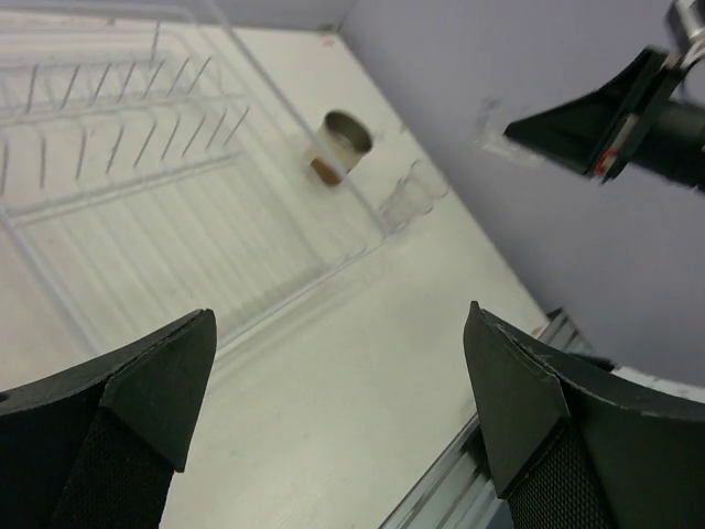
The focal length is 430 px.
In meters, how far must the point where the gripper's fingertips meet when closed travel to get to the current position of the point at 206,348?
0.043

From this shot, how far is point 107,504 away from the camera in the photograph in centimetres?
8.6

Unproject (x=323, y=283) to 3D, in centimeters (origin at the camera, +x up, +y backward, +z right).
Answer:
(-2.0, -53.8, -4.5)

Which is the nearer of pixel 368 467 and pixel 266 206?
pixel 368 467

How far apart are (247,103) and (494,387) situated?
0.612 meters

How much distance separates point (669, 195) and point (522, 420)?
712 mm

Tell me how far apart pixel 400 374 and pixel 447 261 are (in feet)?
0.763

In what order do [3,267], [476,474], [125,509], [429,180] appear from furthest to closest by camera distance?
[429,180], [476,474], [3,267], [125,509]

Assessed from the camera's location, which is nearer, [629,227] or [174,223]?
[174,223]

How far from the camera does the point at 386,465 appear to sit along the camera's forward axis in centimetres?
46.5

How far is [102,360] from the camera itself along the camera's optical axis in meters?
0.098

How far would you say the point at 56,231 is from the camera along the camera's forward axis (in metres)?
0.398

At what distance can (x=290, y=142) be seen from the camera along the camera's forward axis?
63.1 centimetres

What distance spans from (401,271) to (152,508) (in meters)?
0.537

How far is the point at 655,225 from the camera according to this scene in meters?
0.665

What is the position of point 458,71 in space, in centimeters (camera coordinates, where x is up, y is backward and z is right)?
(36.4, -79.0, 18.4)

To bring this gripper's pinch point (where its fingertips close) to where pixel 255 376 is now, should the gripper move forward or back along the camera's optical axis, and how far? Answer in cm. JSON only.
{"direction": "forward", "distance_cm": 28.6}

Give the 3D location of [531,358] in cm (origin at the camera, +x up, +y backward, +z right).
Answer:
(-2.0, -9.4, 3.8)

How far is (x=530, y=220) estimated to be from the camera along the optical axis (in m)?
0.793

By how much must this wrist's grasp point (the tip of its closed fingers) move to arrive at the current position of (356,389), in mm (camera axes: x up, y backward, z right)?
(-114, -342, 5)

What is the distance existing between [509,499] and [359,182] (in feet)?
1.976

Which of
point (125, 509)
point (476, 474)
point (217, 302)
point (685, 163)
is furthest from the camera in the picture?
point (476, 474)

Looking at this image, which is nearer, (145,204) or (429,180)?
(145,204)

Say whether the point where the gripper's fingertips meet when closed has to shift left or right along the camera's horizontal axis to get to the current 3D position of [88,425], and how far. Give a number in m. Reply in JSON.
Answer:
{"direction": "left", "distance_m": 0.043}

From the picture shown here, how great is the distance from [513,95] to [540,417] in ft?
2.526

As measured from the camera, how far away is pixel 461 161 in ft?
2.770

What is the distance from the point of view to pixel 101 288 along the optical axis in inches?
15.58
